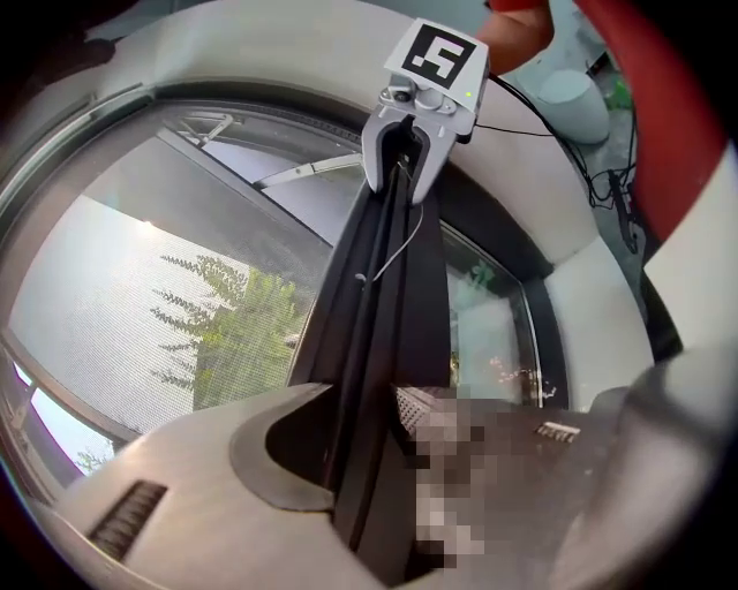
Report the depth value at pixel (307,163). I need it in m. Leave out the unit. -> 0.352
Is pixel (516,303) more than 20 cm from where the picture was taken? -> Yes
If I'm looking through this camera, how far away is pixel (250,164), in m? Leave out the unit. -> 0.355
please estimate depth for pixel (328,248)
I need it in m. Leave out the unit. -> 0.578
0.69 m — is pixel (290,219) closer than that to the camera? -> Yes
